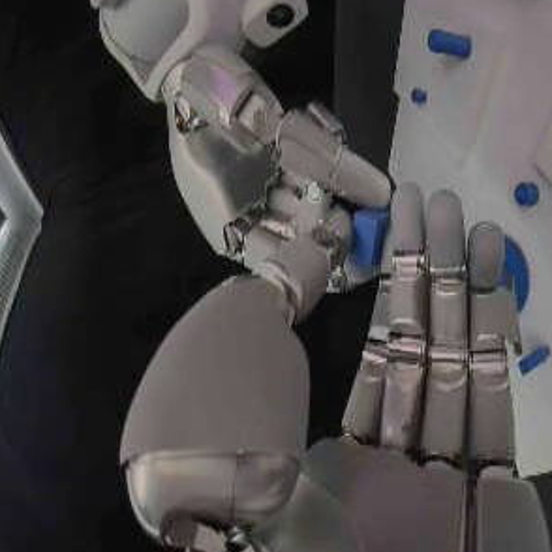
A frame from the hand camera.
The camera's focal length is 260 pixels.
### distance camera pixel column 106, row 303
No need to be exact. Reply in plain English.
Around 914 millimetres.

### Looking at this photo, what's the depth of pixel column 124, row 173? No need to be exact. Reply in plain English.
Depth: 1421 millimetres.

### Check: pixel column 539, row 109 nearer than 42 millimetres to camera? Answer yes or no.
No

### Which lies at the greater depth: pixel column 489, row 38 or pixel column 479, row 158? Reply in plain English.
It's pixel column 479, row 158.

